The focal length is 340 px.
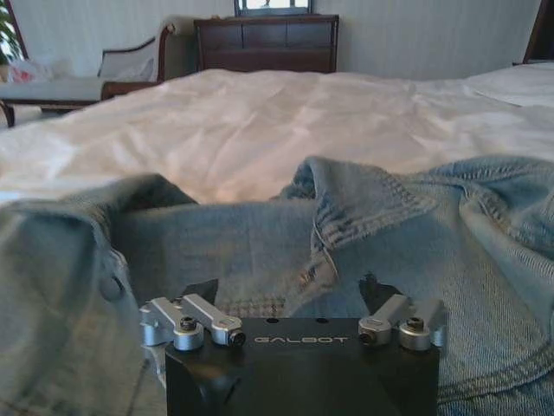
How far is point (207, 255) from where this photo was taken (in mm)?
258

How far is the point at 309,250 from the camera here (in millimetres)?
256

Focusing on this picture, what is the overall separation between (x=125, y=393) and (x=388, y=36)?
3398 millimetres

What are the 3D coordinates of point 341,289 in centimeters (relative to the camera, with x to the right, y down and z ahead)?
(4.8, 5.7, 24.0)

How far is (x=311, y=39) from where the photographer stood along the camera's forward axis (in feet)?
8.69

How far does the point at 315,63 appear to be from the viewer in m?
2.72

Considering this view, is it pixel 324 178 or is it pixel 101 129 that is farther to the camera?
pixel 101 129

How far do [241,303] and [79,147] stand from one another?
0.42 m

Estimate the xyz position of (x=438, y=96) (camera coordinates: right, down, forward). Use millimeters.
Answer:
(489, -334, 996)

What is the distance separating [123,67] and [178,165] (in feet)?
11.27

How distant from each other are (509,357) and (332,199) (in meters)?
0.14

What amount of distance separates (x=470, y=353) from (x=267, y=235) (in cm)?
14.8

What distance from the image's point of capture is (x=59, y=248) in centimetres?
22.4

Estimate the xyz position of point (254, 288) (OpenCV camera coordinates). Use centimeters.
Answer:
(-1.4, 5.9, 25.5)

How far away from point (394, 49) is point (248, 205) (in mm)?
3275

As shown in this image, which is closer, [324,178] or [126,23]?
[324,178]

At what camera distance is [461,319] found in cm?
20.9

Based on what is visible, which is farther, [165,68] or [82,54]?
[82,54]

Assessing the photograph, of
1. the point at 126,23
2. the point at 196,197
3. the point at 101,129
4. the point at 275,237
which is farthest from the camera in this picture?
the point at 126,23

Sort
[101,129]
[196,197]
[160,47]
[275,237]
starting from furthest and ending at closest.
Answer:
1. [160,47]
2. [101,129]
3. [196,197]
4. [275,237]

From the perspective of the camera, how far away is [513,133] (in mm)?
542

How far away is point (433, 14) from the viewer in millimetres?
2830

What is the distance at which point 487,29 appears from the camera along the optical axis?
9.221 feet
